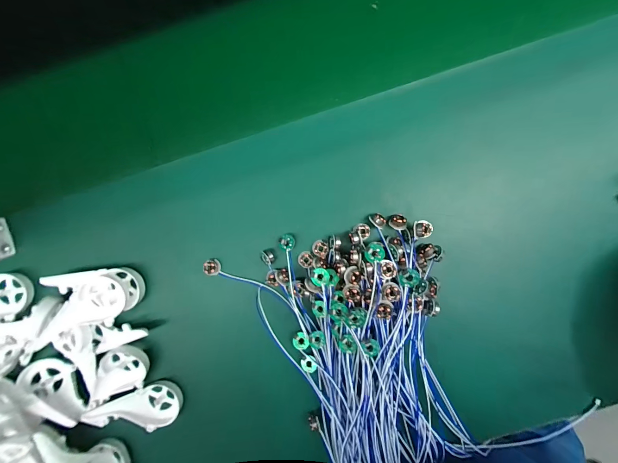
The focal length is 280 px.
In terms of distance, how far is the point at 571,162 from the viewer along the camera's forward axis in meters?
0.30

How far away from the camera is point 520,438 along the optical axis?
31.4 centimetres

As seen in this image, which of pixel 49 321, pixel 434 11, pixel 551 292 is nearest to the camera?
pixel 49 321

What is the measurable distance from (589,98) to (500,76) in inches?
3.78

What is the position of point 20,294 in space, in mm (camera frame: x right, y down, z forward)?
(-309, 67, 304)

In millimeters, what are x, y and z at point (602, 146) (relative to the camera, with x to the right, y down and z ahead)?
(313, -91, 303)

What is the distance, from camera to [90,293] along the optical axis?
0.29 m

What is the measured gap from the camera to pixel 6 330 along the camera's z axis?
11.80 inches

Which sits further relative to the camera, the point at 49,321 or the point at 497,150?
the point at 497,150

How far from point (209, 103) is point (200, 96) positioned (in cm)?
3.4

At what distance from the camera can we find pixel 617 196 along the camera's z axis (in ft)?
0.96

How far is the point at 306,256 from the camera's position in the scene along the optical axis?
0.973 ft

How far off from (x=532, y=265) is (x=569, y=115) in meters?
0.17

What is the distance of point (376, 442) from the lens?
0.924 feet

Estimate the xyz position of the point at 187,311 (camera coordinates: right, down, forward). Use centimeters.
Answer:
(-14.1, 9.3, 33.0)

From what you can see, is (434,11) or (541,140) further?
(434,11)

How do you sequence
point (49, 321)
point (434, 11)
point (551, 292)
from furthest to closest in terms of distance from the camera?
point (434, 11), point (551, 292), point (49, 321)

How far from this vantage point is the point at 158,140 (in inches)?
33.84

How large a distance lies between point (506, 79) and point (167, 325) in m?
0.46

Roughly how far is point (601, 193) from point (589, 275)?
0.09 m

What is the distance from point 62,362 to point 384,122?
1.422 ft

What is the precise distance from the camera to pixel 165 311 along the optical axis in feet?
1.04
